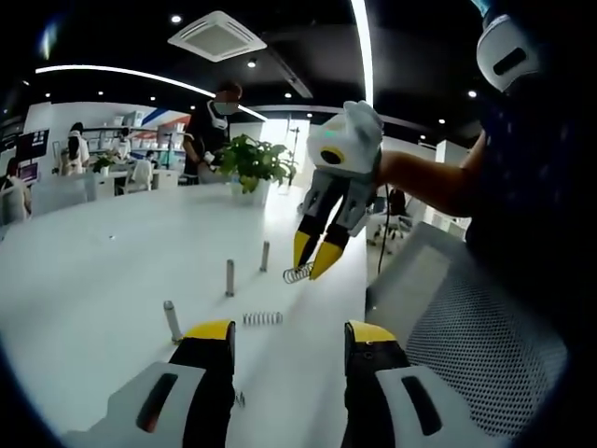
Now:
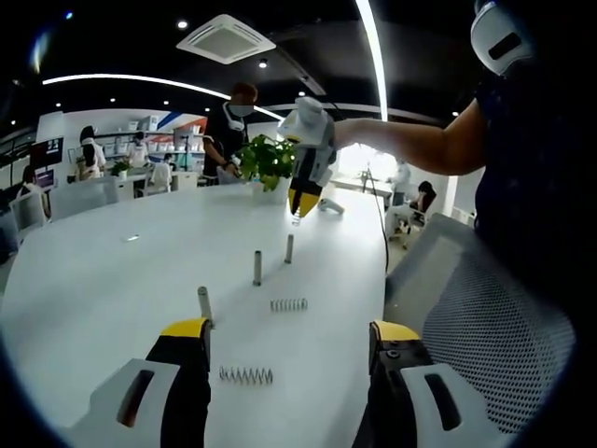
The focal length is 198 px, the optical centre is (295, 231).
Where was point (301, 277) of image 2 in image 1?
[277, 287]
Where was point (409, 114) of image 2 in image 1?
[396, 120]
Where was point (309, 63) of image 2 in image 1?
[298, 66]
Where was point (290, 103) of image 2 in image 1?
[275, 104]
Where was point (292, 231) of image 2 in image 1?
[268, 237]
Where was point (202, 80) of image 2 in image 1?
[190, 77]
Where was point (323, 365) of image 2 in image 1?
[299, 384]
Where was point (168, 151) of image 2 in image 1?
[151, 148]
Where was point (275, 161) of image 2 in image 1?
[256, 163]
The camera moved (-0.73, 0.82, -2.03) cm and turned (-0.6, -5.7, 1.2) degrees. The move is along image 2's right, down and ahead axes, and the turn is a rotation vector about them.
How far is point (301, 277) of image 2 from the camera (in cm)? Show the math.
In image 1: (277, 287)
Lens distortion: small
Corrected for the turn = (277, 287) rotated by (0.6, 5.7, -1.2) degrees = (298, 285)
Shift in y = 285 − 277 = 8 px, too small to triangulate
Estimated depth ≈ 34.8 cm
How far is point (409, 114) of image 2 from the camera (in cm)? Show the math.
In image 1: (396, 120)
Lens distortion: too large to triangulate
Estimated depth ≈ 343.6 cm
